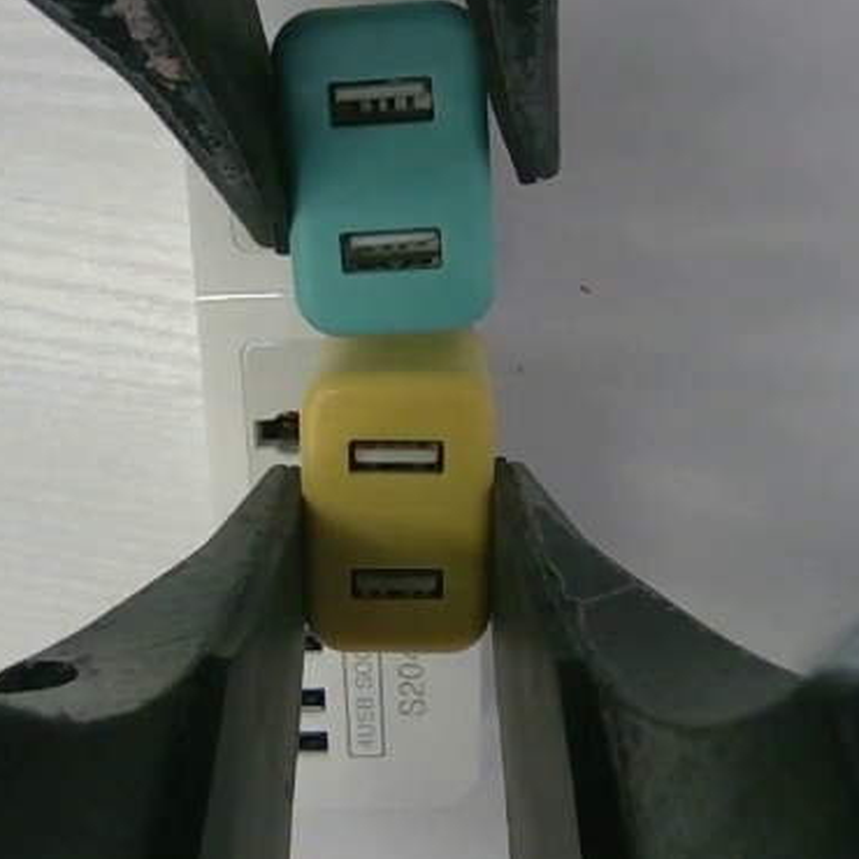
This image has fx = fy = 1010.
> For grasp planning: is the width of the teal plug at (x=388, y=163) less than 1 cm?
nope
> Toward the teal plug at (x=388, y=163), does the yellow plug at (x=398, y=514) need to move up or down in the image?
up
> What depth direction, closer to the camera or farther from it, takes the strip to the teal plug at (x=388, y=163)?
closer
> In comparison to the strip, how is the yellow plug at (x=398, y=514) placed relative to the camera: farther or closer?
closer
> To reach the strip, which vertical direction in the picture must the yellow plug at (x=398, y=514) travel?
down
